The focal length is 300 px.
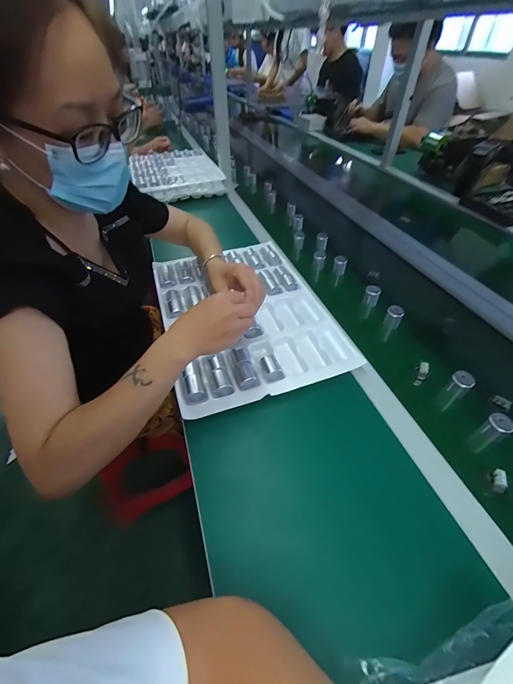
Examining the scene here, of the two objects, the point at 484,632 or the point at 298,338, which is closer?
the point at 484,632

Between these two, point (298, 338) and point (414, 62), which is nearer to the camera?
point (298, 338)

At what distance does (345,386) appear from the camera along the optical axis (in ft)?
1.574

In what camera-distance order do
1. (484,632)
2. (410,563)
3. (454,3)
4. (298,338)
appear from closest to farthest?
(484,632) < (410,563) < (298,338) < (454,3)

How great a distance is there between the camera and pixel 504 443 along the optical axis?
45.5cm

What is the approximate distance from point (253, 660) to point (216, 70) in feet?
3.885

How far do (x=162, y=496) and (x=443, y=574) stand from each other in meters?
0.833

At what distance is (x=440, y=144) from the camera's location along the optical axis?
1056 mm

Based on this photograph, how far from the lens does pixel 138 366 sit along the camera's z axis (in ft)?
1.187

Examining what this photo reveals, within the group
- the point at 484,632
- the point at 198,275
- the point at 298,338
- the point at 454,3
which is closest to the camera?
the point at 484,632

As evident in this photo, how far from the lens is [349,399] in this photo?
0.474 metres

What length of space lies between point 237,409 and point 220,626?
0.808 ft

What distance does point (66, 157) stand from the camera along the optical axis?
31.8cm

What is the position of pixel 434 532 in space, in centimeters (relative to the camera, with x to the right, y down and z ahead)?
(22.9, 24.5, 38.1)

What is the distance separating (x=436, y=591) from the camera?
0.349 m

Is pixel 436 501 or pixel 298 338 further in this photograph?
pixel 298 338

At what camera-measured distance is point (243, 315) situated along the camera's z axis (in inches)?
15.91

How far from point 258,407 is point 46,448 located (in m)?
0.271

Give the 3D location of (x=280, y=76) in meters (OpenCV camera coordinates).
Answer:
(0.178, -1.955, 2.171)

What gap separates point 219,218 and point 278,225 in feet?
0.710

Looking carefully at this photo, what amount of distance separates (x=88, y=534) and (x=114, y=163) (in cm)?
116.8

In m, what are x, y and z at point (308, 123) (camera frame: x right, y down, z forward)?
(0.295, -1.232, 1.663)

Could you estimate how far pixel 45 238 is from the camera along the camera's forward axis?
373mm
